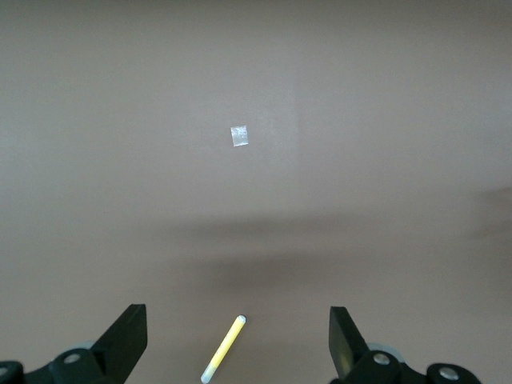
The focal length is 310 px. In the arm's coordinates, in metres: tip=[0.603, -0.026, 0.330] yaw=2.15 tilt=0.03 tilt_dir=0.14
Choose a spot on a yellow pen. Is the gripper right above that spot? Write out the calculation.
Yellow pen: pixel (223, 350)
Where the gripper would land: (255, 209)
Offset right in the image ≈ -0.057 m
Offset up in the image ≈ -0.235 m
Image right, in the arm's axes = (cos(yaw), sin(yaw)) = (cos(2.15), sin(2.15)) = (-0.547, 0.837)
Image up, in the arm's axes = (-sin(yaw), cos(yaw)) = (-0.837, -0.547)
Move = offset right · image right + offset up · image up = -0.057 · (-0.547, 0.837) + (-0.235) · (-0.837, -0.547) = (0.228, 0.081) m
Goal = tip + move = (0.603, -0.026) + (0.228, 0.081) = (0.831, 0.055) m
Length of the move = √(0.228² + 0.081²) = 0.242 m
Lined up (within 0.02 m)? 0.242 ≥ 0.02, so no
